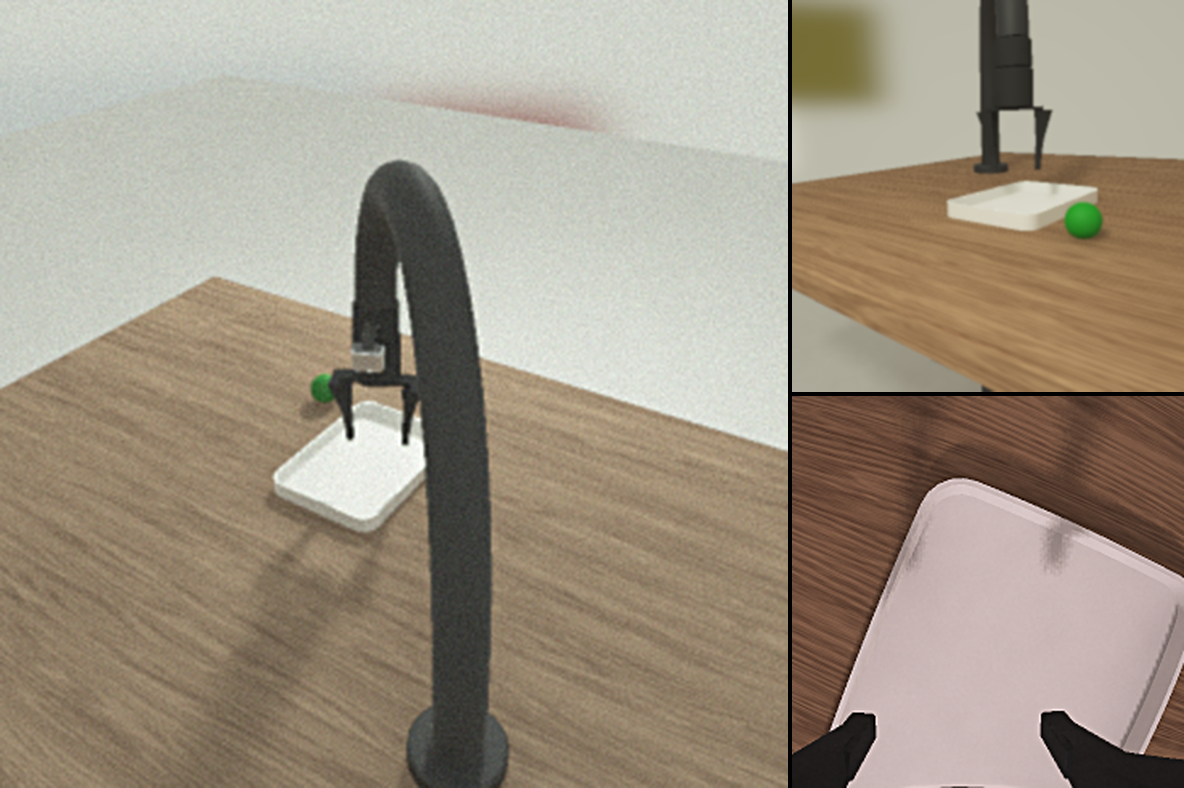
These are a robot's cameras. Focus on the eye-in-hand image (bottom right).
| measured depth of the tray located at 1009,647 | 19.1cm. |
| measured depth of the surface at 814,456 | 18.7cm. |
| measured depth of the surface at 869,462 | 19.0cm. |
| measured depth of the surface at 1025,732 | 19.1cm. |
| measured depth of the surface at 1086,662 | 19.4cm. |
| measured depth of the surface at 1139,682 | 19.7cm. |
